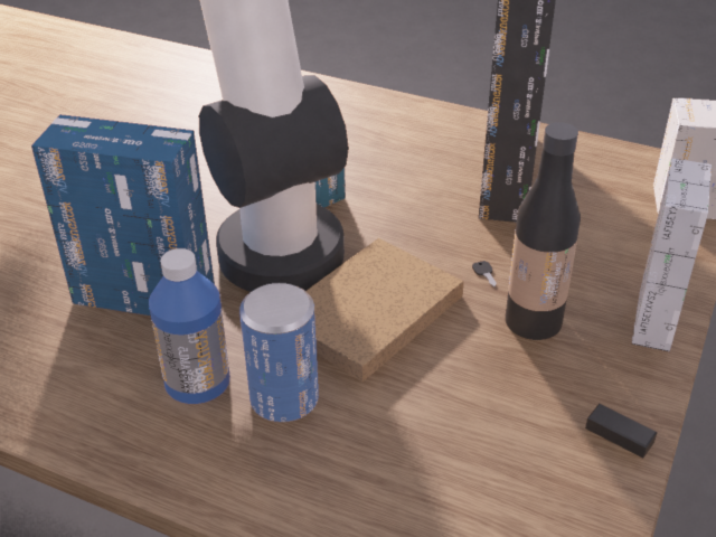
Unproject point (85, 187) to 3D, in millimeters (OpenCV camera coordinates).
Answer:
(-263, -78, 923)

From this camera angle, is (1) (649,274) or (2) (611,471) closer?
(2) (611,471)

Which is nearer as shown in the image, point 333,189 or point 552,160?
point 552,160

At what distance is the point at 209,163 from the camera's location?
39.79 inches

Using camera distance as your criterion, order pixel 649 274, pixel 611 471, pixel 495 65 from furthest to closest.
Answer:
pixel 495 65 > pixel 649 274 > pixel 611 471

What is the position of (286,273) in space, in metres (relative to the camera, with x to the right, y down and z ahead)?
(-0.076, 0.005, 1.019)

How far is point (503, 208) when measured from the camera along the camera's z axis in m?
1.131

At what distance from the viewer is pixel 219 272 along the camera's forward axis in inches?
42.25

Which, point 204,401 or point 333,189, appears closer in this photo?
point 204,401

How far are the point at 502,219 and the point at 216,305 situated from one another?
41.6 centimetres

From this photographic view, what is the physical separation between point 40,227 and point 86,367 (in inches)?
10.11

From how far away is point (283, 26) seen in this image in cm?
92.5

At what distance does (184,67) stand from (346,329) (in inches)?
25.87

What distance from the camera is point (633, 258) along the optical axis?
108.6 centimetres

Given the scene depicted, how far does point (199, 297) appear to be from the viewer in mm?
857

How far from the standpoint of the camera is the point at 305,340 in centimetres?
84.6

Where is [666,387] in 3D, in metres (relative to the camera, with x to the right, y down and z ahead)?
(0.300, 0.116, 0.932)

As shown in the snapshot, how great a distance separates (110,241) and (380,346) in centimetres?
29.1

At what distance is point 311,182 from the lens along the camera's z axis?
1.009m

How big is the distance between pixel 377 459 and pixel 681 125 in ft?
1.711

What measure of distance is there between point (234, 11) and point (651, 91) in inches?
76.89

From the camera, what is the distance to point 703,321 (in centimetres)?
100.5

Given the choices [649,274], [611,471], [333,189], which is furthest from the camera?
[333,189]
